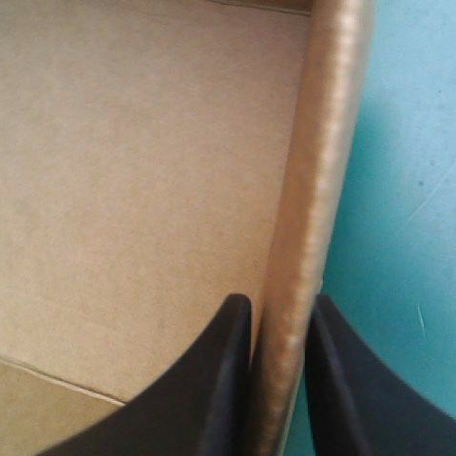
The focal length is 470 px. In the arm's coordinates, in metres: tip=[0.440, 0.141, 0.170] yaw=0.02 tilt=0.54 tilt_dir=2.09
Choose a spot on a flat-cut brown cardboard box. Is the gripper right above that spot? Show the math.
Flat-cut brown cardboard box: at (77, 289)
Spot straight below the gripper: (328, 301)
Error right in the image ≈ -0.115 m
Error up in the image ≈ 0.001 m
Image right, in the arm's axes = (cos(yaw), sin(yaw)) = (cos(0.02), sin(0.02)) = (1.000, 0.020)
Image up, in the arm's axes = (-sin(yaw), cos(yaw)) = (-0.020, 1.000)
Move = error right · image right + error up · image up = -0.115 · (1.000, 0.020) + 0.001 · (-0.020, 1.000) = (-0.115, -0.001) m
New position = tip + move = (0.440, 0.141) + (-0.115, -0.001) = (0.325, 0.140) m
Distance to move = √((-0.115)² + (-0.001)²) = 0.115 m
Lined up (within 0.02 m)? 0.115 ≥ 0.02, so no
